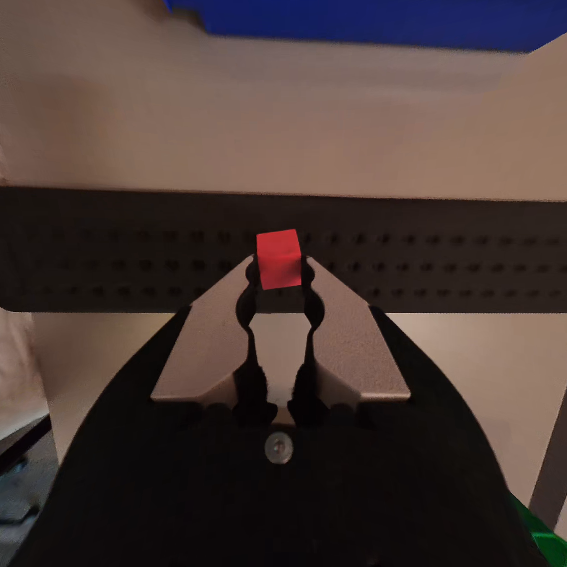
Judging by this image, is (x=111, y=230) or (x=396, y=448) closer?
(x=396, y=448)

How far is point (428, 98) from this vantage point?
7.86 inches

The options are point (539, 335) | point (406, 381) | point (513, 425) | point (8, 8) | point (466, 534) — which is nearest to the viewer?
point (466, 534)

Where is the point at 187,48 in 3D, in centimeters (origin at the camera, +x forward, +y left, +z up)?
(18.3, 7.4, 18.1)

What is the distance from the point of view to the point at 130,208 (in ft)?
0.590

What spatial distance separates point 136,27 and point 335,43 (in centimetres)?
15.2

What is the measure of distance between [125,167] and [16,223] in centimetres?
8.9

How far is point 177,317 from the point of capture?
0.089 metres

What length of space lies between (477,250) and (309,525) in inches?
9.38

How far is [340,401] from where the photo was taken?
6.7 centimetres

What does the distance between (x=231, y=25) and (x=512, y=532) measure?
27.5 centimetres

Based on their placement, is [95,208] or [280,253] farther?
[95,208]

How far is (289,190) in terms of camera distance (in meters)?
0.209

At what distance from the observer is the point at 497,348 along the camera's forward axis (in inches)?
9.96

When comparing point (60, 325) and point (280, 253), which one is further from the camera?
point (60, 325)

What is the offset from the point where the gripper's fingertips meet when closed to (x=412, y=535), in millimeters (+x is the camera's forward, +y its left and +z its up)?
(-113, -22, -56)

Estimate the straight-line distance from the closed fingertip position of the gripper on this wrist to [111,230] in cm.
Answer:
13.7

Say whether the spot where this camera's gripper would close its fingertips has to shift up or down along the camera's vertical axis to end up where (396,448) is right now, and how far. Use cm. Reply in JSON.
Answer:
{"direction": "down", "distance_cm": 4.9}

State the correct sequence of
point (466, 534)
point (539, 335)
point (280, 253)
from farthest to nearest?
point (539, 335)
point (280, 253)
point (466, 534)

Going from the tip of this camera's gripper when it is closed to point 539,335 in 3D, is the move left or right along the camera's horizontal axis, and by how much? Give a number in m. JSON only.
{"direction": "right", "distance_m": 0.273}

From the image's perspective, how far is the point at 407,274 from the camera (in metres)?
0.206

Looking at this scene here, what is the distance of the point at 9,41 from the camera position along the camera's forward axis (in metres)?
0.176

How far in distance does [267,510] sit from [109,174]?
248 mm

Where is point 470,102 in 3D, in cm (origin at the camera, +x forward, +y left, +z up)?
(20.2, -15.9, 15.3)

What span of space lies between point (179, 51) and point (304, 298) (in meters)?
0.217

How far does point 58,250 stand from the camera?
0.608 ft

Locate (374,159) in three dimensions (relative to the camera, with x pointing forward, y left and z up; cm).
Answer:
(20.7, -8.0, 10.8)
